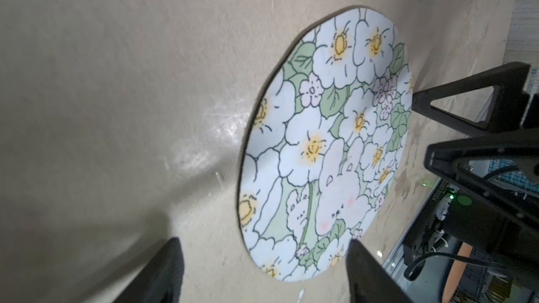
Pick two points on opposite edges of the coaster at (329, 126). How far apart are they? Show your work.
True span ≈ 16.8 cm
Edge pixels: (273, 277), (376, 11)
Span in the image = √((376 − 273)² + (277 − 11)²) = 285 px
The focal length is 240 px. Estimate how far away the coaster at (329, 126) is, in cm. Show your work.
Depth = focal length × true span / span in the image = 240 × 16.8 / 285 = 14.1 cm
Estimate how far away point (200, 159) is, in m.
0.098
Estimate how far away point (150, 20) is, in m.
0.076
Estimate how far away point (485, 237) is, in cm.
29.3
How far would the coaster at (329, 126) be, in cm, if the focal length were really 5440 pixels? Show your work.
Depth = focal length × true span / span in the image = 5440 × 16.8 / 285 = 320.7 cm
